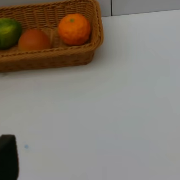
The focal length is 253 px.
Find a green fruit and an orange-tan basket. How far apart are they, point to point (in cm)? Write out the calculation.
Green fruit: pixel (2, 33), depth: about 57.0 cm
Orange-tan basket: pixel (36, 60), depth: about 53.1 cm
Difference in the image plane: about 10.6 cm
Depth difference = 57.0 - 53.1 = 3.9 cm
Straight-line distance = sqrt(difference in the image plane^2 + depth difference^2) = sqrt(10.6^2 + 3.9^2) = 11.3 cm
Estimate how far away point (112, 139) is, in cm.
43.3
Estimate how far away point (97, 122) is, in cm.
46.1
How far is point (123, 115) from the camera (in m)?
0.466
